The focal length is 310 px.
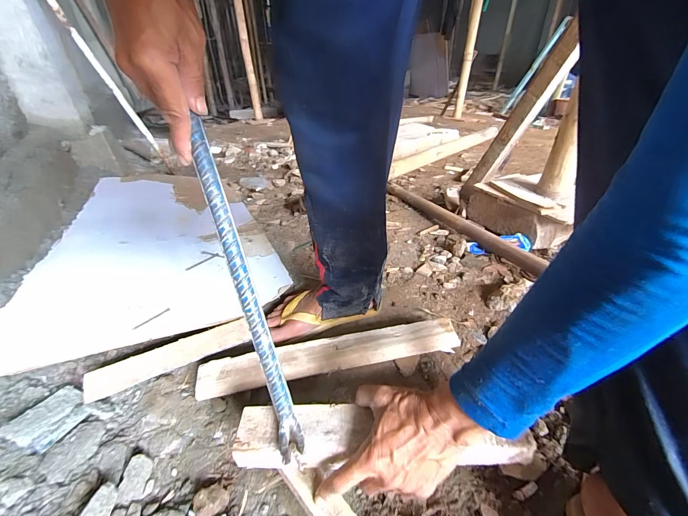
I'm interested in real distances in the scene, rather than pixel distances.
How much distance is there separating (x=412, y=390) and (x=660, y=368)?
204 mm

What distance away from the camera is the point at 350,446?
1.124ft

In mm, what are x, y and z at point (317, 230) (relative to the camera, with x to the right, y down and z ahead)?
(-41, -44, 492)

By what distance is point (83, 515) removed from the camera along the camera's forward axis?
350 millimetres

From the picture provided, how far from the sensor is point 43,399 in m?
0.492

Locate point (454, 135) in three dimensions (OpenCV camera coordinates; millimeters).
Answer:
(562, -624, 1601)

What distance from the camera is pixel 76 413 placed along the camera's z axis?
47.4 cm

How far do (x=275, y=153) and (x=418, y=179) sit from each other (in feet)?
3.105

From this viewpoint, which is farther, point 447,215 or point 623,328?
point 447,215

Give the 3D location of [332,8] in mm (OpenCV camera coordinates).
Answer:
(-11, -248, 312)

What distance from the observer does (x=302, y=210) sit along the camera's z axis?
1086mm

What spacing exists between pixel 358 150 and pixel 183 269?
579 mm

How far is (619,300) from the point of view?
0.176 meters

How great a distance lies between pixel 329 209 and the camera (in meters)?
0.447

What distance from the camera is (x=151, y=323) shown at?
1.975ft

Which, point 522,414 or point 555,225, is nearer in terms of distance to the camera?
point 522,414

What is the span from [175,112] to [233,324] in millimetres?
399

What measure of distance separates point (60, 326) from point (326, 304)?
50.8 cm

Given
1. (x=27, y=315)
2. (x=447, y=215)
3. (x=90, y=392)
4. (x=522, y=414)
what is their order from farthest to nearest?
(x=447, y=215), (x=27, y=315), (x=90, y=392), (x=522, y=414)

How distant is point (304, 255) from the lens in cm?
86.4

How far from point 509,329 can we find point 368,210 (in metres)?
0.263

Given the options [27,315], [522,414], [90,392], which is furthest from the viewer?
[27,315]

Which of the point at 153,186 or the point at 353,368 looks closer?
the point at 353,368
